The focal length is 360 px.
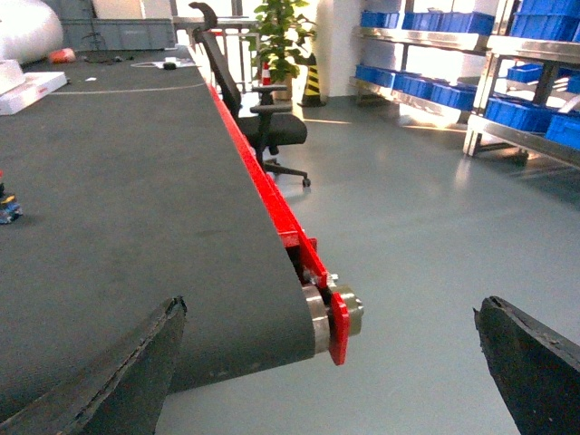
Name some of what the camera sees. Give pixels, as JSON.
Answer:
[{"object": "office chair", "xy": [258, 119]}]

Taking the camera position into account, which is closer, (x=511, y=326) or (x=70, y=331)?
(x=511, y=326)

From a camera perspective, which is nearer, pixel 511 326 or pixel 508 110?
pixel 511 326

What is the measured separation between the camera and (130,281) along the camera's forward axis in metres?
0.448

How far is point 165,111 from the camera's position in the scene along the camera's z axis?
1.172m

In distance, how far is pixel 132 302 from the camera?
1.371ft

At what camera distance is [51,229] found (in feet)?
1.795

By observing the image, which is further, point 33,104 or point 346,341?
point 33,104

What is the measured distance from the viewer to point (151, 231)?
0.547m

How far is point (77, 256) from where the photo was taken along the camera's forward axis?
19.29 inches

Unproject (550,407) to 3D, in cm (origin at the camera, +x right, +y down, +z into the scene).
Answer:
(5.3, 3.8, 7.5)

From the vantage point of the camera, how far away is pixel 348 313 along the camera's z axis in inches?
16.29

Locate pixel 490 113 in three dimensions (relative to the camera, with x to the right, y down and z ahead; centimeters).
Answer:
(146.0, -83.5, 270.3)

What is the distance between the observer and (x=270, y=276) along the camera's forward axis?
45.9 centimetres

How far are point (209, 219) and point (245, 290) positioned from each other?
183mm

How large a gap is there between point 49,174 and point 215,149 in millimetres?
344

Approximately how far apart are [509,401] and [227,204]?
22.51 inches
